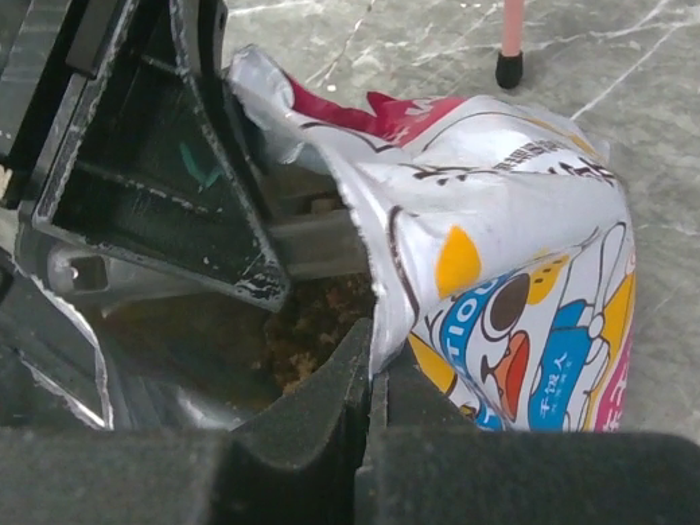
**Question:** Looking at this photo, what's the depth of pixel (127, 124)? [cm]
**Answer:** 19.6

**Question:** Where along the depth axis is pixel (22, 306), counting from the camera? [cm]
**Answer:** 51.6

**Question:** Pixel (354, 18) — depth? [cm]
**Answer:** 47.0

